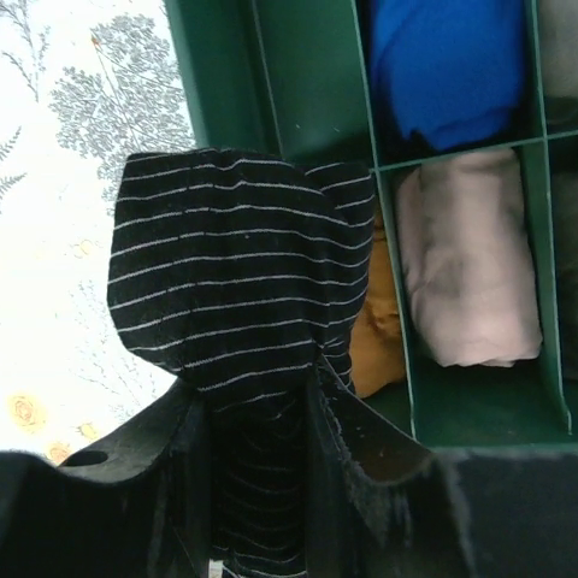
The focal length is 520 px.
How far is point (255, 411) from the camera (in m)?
0.11
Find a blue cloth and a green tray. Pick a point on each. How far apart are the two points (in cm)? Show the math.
Blue cloth: at (447, 59), depth ~ 18.4 cm
Green tray: at (270, 53), depth ~ 25.7 cm
Offset across the image ~ 7.2 cm
Depth offset = 25.7 - 18.4 = 7.3 cm
Total distance = sqrt(offset across the image**2 + depth offset**2) = sqrt(7.2**2 + 7.3**2) = 10.3 cm
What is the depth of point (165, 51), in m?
0.28
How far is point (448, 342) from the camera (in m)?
0.23
